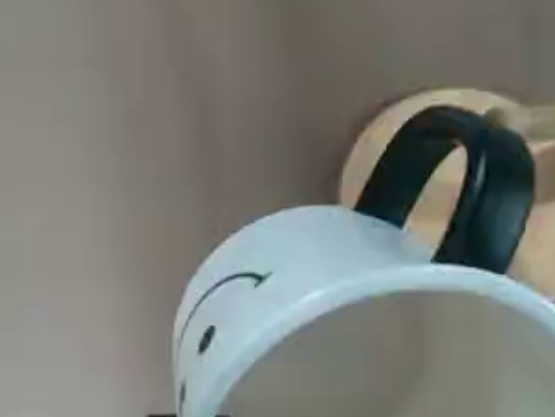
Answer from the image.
Q: From where this photo was taken, how far away is the mug at <402, 408>?
A: 20.1 cm
Q: Compute the norm of the vector from the mug at <402, 408> to pixel <493, 412>.
A: 3.1 cm
Q: What's the depth to pixel <431, 366>?
A: 19.6 cm
Q: Could you estimate how much farther pixel <330, 339> is from the camera than pixel <552, 395>?
A: 4.1 cm
Q: How far into the scene is pixel <458, 361>, counting from the camera?
A: 18.7 cm
Q: Based on this photo, what's the distance between pixel <356, 183> and pixel <330, 339>?
A: 22.6 cm
